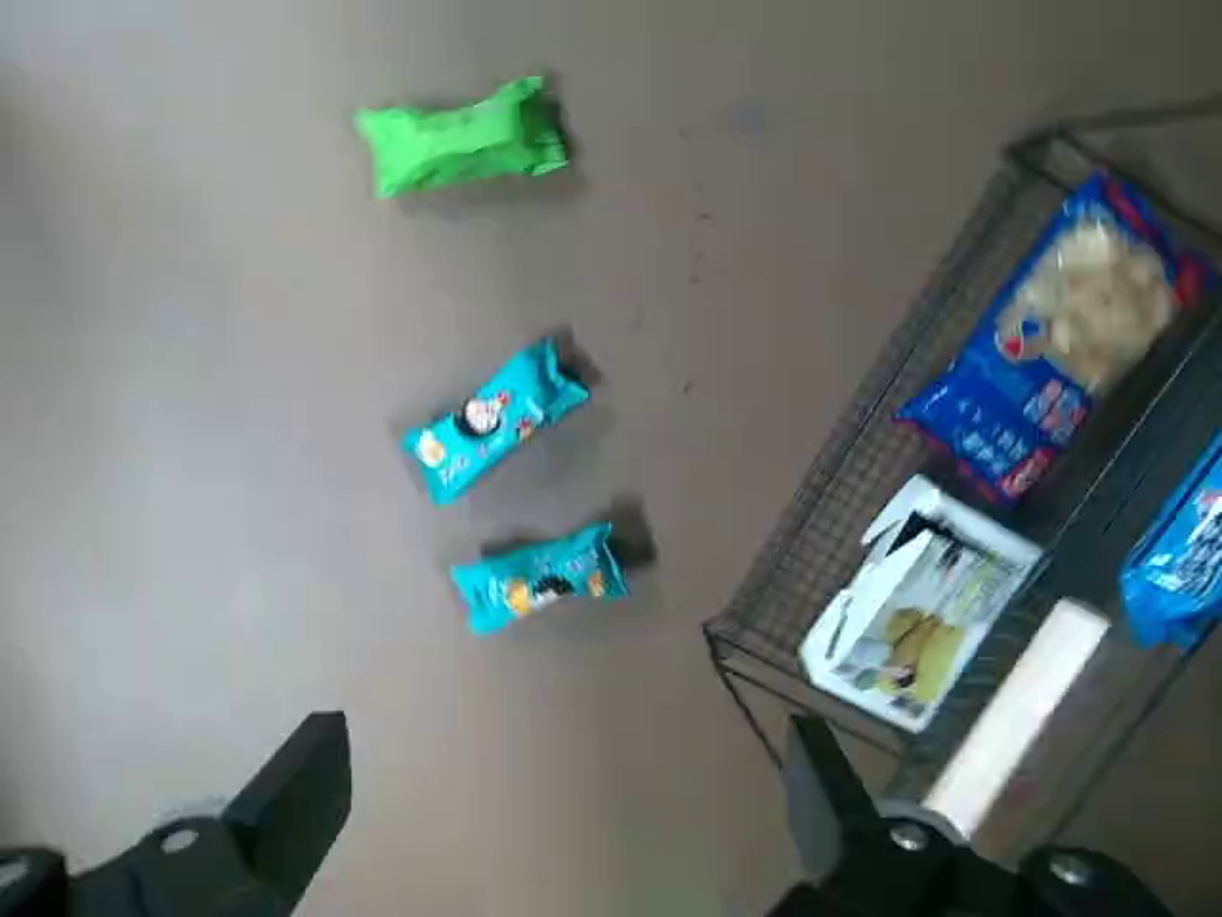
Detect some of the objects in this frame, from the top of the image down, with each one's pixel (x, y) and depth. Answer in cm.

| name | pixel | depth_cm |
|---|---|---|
| green snack packet | [516, 130] | 46.1 |
| blue plastic package | [1102, 279] | 46.5 |
| blue plastic package | [531, 392] | 49.5 |
| black wire basket | [1098, 497] | 52.0 |
| white cardboard box | [936, 575] | 48.4 |
| blue plastic package | [1171, 583] | 34.1 |
| blue plastic package | [499, 591] | 51.4 |

